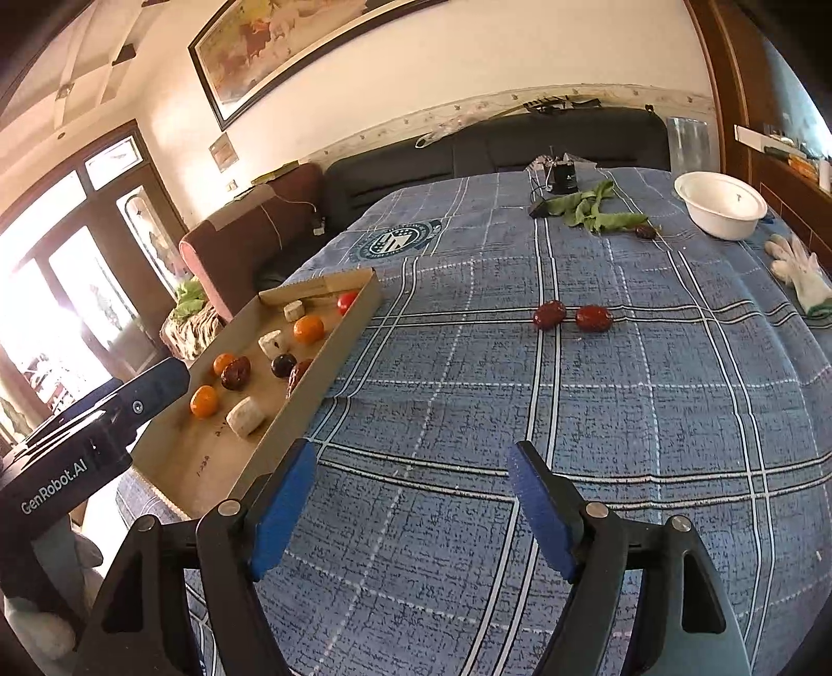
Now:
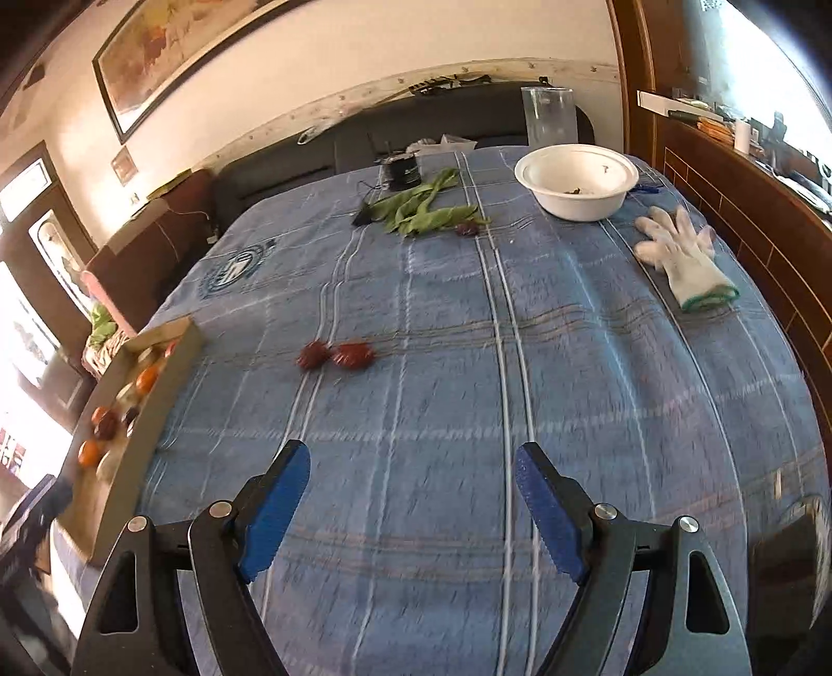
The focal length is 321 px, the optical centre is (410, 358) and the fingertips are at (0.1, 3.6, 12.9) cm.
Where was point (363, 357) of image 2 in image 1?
[605, 319]
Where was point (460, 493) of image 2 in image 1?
[713, 432]
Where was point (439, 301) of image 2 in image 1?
[650, 285]
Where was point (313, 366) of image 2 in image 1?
[548, 325]
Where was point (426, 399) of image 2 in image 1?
[666, 358]
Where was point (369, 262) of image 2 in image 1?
[569, 247]
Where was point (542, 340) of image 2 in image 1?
[731, 323]
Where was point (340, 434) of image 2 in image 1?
[598, 384]
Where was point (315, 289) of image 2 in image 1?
[524, 260]
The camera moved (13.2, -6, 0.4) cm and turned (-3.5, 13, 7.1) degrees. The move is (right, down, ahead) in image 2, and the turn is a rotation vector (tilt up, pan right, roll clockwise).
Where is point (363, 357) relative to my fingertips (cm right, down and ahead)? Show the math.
Same point in image 1: (605, 319)
Lens distortion: too large to triangulate
Estimated depth: about 24.3 cm
Right of the camera = (x - centre x) * depth / focal length = (363 - 410) * 24.3 / 321 = -3.6 cm
Down from the camera = (y - centre y) * depth / focal length = (357 - 358) * 24.3 / 321 = -0.1 cm
From the fingertips = (right, down, depth) - fingertips = (-3.6, -0.1, 24.3) - (0.1, 3.6, 12.9) = (-3.7, -3.7, 11.4) cm
Between the fingers? no
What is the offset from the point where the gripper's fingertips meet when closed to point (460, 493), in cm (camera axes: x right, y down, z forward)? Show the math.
Same point in image 1: (713, 432)
Lens distortion: too large to triangulate
Estimated depth: about 16.7 cm
Right of the camera: about 2.8 cm
Down from the camera: about 7.6 cm
From the fingertips = (right, down, depth) - fingertips = (2.8, 7.6, 16.7) - (0.1, 3.6, 12.9) = (2.7, 4.0, 3.8) cm
Between the fingers? no
